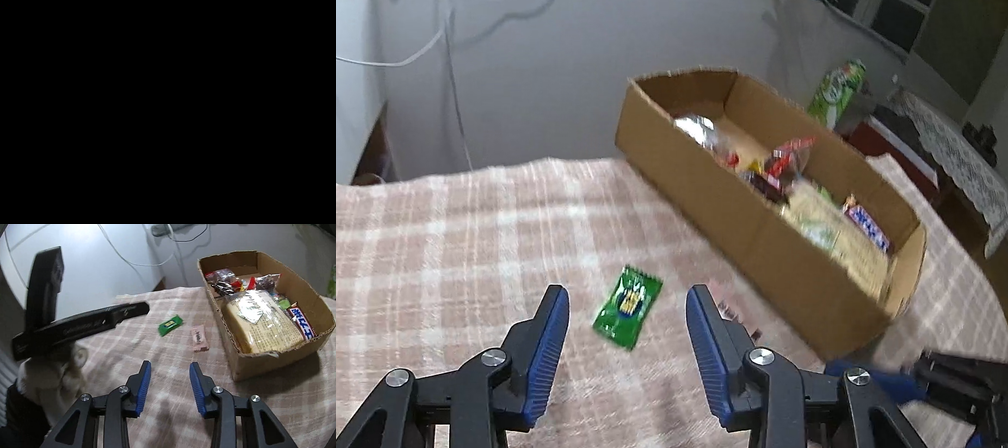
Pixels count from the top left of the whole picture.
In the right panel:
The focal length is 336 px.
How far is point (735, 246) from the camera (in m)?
0.216
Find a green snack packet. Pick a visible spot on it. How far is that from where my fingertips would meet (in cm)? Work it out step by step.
Where the fingertips would meet: at (626, 294), depth ≈ 13.1 cm
Green snack packet: at (628, 308), depth ≈ 18.0 cm
Forward = object depth - fingertip depth = 18.0 - 13.1 = 4.9 cm
Right of the fingertips ≈ 0.1 cm
Down from the fingertips ≈ 2.1 cm
Total distance = sqrt(forward^2 + right^2 + down^2) = sqrt(4.9^2 + 0.1^2 + 2.1^2) = 5.3 cm
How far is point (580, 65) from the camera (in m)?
0.607
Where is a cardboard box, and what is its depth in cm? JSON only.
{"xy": [797, 259], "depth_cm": 17.7}
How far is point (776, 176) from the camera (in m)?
0.249
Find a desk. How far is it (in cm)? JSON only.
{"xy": [416, 259], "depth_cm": 17.3}
